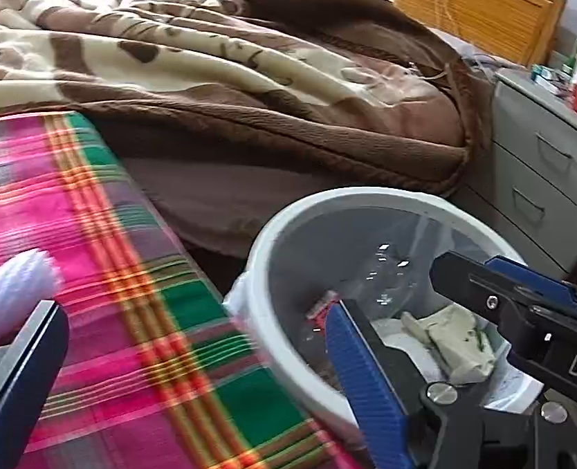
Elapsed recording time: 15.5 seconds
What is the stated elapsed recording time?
15.5 seconds
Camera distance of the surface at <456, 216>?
372mm
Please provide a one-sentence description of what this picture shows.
The picture shows a round, white-rimmed bin containing some discarded items, situated beside a brightly coloured plaid cloth and a brown and cream patterned blanket, with parts of a gripper visible in the foreground.
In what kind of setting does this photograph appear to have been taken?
The photograph appears to have been taken indoors, in a furnished room.
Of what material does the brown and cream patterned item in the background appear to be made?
Soft, plush fabric
